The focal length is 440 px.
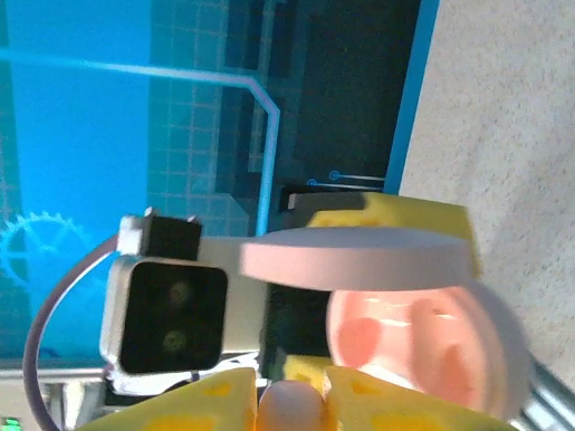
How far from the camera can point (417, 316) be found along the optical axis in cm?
10.5

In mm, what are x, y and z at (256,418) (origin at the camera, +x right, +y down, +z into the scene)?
(-6, 39, 83)

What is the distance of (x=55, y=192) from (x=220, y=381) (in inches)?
27.88

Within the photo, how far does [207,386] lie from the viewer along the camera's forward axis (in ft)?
0.256

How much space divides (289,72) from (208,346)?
608 millimetres

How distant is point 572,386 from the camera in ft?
1.273

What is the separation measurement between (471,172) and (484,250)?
0.326 ft

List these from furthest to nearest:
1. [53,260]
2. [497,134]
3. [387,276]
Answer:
1. [53,260]
2. [497,134]
3. [387,276]

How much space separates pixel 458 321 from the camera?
0.094 metres

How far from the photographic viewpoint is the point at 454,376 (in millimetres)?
95

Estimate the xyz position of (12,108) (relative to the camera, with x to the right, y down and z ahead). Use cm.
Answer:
(-40.4, -15.7, 63.7)

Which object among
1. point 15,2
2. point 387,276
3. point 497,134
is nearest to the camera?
point 387,276

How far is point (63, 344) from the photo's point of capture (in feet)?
2.540

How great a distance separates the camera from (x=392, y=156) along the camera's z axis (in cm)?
77.6

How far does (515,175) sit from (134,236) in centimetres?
42.9

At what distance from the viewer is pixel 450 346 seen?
0.319 ft

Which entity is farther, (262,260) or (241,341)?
(241,341)

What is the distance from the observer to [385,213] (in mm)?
128

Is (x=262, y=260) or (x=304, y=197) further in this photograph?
(x=304, y=197)

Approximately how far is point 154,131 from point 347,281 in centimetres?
66.6

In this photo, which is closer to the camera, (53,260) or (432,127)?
(432,127)

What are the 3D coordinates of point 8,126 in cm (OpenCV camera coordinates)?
(-41.5, -13.2, 64.3)

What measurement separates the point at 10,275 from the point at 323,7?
2.194 ft
